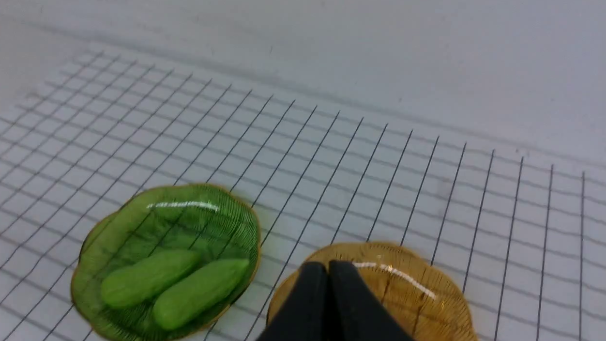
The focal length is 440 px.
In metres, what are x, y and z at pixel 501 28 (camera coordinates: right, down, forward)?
(0.290, -0.207, 0.643)

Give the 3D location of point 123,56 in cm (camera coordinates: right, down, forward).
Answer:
(-42.5, -27.0, 106.3)

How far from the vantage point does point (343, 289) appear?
96 millimetres

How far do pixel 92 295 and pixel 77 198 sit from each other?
23.0 centimetres

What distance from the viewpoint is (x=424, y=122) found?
822mm

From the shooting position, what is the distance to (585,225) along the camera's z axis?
2.161 ft

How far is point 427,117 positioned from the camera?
0.813 metres

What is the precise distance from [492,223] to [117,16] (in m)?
0.856

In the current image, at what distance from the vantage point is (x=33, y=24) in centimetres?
113.3

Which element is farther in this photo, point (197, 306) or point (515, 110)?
point (515, 110)

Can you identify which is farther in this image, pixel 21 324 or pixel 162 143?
pixel 162 143

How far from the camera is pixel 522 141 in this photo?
76.4 centimetres

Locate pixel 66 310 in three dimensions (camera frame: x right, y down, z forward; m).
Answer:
(-0.324, 0.192, 0.606)

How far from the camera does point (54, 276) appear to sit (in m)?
0.646

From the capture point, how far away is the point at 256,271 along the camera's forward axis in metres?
0.612

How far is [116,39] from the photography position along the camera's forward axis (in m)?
1.029

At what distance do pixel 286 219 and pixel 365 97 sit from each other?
0.299m

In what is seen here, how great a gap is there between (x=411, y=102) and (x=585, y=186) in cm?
31.7

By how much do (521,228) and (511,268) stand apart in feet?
0.257

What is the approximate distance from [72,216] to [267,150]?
340 millimetres
